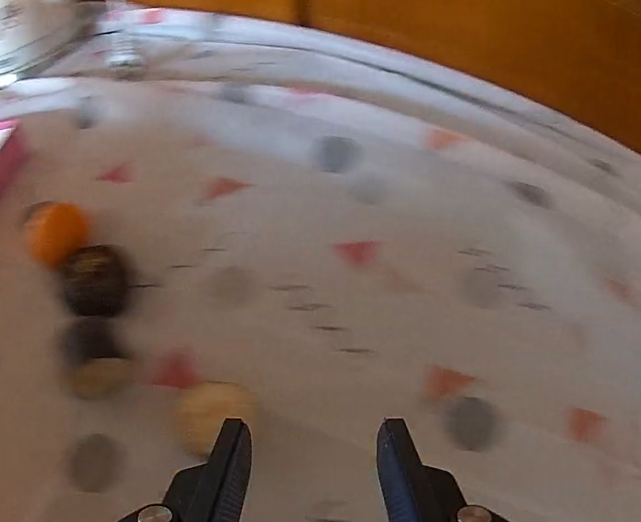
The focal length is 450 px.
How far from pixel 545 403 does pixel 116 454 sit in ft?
0.729

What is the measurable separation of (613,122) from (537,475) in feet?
1.034

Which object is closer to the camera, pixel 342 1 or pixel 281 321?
pixel 281 321

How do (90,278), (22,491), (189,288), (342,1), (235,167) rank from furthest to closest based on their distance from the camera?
(342,1), (235,167), (189,288), (90,278), (22,491)

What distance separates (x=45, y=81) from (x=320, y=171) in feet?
0.994

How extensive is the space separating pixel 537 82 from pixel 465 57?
2.72 inches

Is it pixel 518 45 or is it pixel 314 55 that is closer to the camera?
pixel 518 45

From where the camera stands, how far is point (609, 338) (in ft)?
0.755

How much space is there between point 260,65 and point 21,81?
0.892 ft

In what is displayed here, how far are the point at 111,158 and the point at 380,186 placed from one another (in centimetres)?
20.3

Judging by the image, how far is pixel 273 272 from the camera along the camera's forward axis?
0.260 m

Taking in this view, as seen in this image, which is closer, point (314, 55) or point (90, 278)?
point (90, 278)

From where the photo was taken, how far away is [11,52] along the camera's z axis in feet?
1.308

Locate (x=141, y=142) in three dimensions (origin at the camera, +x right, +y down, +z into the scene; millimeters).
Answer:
(-140, -96, 328)

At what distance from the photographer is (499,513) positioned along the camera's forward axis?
17.7cm

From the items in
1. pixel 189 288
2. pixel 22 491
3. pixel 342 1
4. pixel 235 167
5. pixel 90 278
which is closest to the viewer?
pixel 22 491

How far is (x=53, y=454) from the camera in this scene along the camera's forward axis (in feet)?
0.588

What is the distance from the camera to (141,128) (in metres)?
0.335

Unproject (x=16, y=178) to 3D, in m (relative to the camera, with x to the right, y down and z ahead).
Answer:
(-0.244, -0.073, 0.302)

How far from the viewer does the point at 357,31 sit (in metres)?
0.400

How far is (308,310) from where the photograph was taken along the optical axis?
0.245 metres

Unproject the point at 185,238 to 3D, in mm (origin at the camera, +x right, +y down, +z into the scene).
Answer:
(-84, -15, 272)

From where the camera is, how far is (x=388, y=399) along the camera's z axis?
21.4cm
